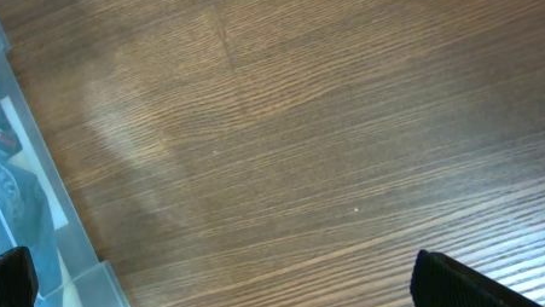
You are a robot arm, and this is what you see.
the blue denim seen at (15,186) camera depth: 26.4 centimetres.
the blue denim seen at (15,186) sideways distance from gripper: Left: 14.9 centimetres.
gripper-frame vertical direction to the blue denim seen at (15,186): Down.
